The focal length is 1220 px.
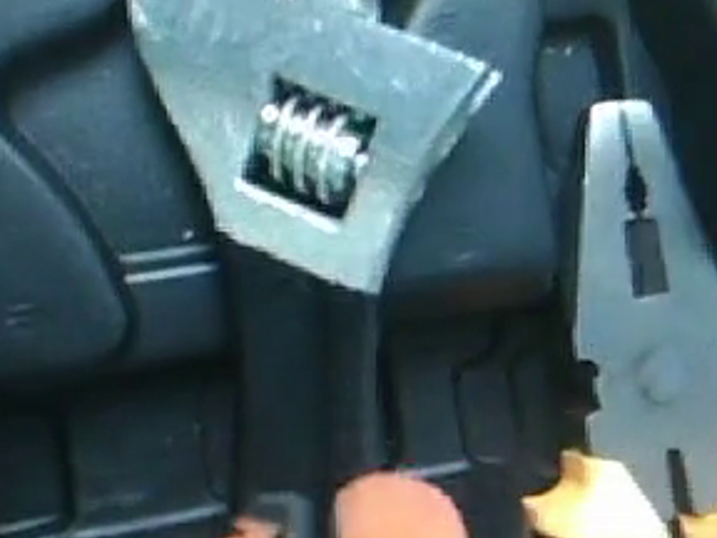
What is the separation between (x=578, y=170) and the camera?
0.170 meters

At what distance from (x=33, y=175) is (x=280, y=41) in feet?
0.118

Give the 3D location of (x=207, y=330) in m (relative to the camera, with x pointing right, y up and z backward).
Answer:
(-0.019, -0.008, -0.155)

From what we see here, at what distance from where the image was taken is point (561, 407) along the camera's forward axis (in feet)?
0.563

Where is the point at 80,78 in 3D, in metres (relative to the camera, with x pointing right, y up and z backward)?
(-0.035, 0.024, -0.153)

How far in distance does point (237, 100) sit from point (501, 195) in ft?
0.128

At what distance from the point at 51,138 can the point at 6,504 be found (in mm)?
47

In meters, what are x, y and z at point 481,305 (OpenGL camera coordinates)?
(0.017, -0.005, -0.165)

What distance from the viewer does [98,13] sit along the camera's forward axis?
0.152 m

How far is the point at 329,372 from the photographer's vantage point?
6.10 inches

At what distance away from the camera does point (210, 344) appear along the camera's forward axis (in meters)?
0.156

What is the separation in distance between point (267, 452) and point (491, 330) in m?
0.036

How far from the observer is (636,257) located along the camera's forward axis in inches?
6.68

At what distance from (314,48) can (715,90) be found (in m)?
0.062

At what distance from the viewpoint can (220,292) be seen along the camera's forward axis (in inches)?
6.15

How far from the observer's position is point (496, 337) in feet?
0.559

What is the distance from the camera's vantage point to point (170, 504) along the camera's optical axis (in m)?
0.161

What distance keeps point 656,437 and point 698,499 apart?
0.41 inches
